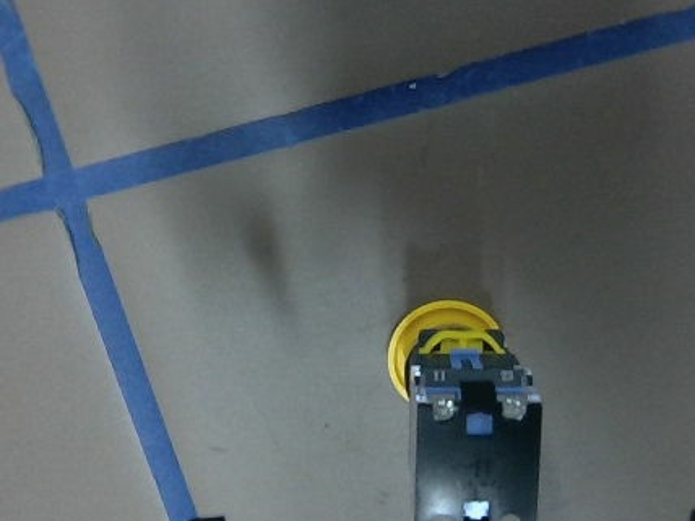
What's the distance to point column 312, row 18 from the camera position?
22.4 cm
What's the distance between point column 184, row 286 and point column 431, row 150?
8.9 cm
What depth does the camera see point column 669, row 31 at?
22.2 cm
Find the distance between point column 614, row 286 and the camera.
24.0 cm
